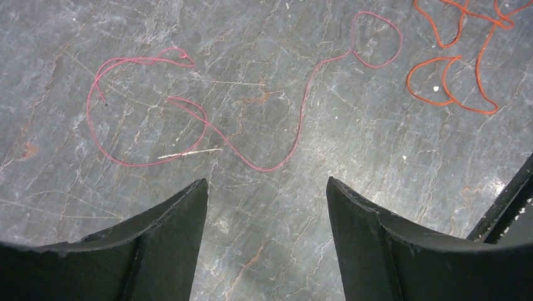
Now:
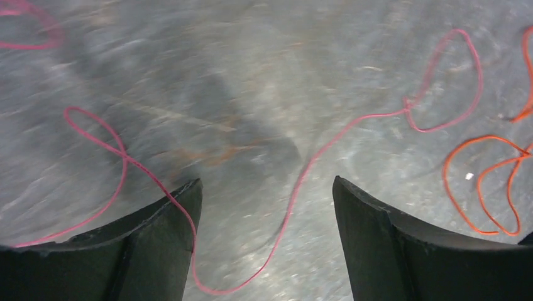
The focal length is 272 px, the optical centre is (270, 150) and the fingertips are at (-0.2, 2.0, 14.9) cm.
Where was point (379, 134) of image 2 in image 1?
[347, 73]
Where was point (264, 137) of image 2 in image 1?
[281, 85]
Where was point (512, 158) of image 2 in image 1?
[468, 70]
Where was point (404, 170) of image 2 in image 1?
[377, 91]
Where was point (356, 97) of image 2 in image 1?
[324, 57]
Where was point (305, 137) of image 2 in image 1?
[303, 82]
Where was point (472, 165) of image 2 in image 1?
[433, 81]
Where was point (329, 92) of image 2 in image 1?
[308, 58]
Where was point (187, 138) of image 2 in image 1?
[245, 92]
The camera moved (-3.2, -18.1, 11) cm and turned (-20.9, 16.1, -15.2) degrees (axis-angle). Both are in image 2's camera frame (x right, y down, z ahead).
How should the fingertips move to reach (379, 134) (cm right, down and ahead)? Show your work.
Match in image 1: (347, 73)
Lens distortion: small
Corrected for the turn = (347, 73) rotated by (20.9, -16.1, 15.2) degrees = (309, -26)
Shift in y = -26 - 134 = -160 px
Pixels from centre = -26 - 150 = -176 px
Depth = (focal length * move down - pixels from centre * move ahead) / shift = (272 * (-18.1) - (-176) * 11) / (-160) = (-4923.2 - (-1936)) / (-160) = -2987.2 / (-160) = 18.7 cm
Right of the camera = (x - centre x) * depth / focal length = (379 - 270) * 18.7 / 272 = 7.5 cm
Down from the camera = (y - centre y) * depth / focal length = (134 - 150) * 18.7 / 272 = -1.1 cm
From the fingertips = (right, down, depth) - fingertips = (7.5, -1.1, 18.7) - (-0.2, 2.0, 14.9) = (7.7, -3.1, 3.8) cm
Between the fingers? no
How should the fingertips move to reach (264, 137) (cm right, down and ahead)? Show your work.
Match in image 1: (281, 85)
Lens distortion: small
Corrected for the turn = (281, 85) rotated by (20.9, -16.1, 15.2) degrees = (234, -43)
Shift in y = -43 - 137 = -180 px
Pixels from centre = -43 - 150 = -193 px
Depth = (focal length * move down - pixels from centre * move ahead) / shift = (272 * (-18.1) - (-193) * 11) / (-180) = (-4923.2 - (-2123)) / (-180) = -2800.2 / (-180) = 15.6 cm
Right of the camera = (x - centre x) * depth / focal length = (264 - 270) * 15.6 / 272 = -0.3 cm
Down from the camera = (y - centre y) * depth / focal length = (137 - 150) * 15.6 / 272 = -0.7 cm
From the fingertips = (right, down, depth) - fingertips = (-0.3, -0.7, 15.6) - (-0.2, 2.0, 14.9) = (-0.1, -2.7, 0.7) cm
Between the fingers? no
